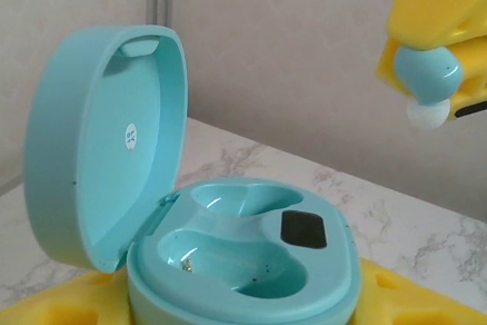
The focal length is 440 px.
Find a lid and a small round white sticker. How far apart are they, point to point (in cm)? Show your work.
Lid: at (110, 104), depth ≈ 7.9 cm
Small round white sticker: at (129, 128), depth ≈ 8.8 cm
Difference in the image plane ≈ 0.4 cm
Depth difference = 8.8 - 7.9 = 0.9 cm
Total distance = √(difference in the image plane² + depth difference²) = √(0.4² + 0.9²) = 1.0 cm
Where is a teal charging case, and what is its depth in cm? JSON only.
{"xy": [244, 267], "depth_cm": 7.6}
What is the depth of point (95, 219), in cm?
7.6
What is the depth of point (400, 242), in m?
0.58
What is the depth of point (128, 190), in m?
0.09
